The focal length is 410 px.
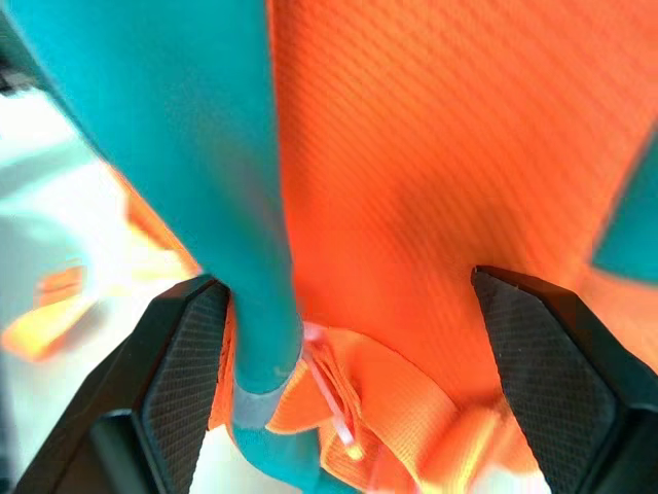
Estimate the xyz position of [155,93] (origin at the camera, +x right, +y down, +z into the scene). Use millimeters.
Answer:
(-28, -25, 66)

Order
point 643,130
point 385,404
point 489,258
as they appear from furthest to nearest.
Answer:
1. point 385,404
2. point 489,258
3. point 643,130

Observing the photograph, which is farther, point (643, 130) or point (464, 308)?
point (464, 308)

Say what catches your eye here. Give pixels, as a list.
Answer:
- teal strap (242,155)

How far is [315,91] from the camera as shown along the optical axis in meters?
0.089

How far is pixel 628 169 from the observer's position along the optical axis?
0.226 ft

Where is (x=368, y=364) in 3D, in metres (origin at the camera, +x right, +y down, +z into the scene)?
(0.015, 0.039, 0.135)

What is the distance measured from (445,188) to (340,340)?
75 mm

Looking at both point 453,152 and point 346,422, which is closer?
point 453,152

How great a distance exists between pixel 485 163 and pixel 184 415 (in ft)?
0.237

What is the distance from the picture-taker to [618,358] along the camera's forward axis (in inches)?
2.43

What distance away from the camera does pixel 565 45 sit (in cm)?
6.3

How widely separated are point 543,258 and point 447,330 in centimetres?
3.5

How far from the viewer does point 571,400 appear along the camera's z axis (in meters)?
0.066

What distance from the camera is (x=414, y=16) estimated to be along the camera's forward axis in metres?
0.070

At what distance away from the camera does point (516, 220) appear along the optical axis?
3.26 inches

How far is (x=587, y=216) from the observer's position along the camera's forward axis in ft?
0.255

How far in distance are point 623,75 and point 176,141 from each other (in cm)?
7.3
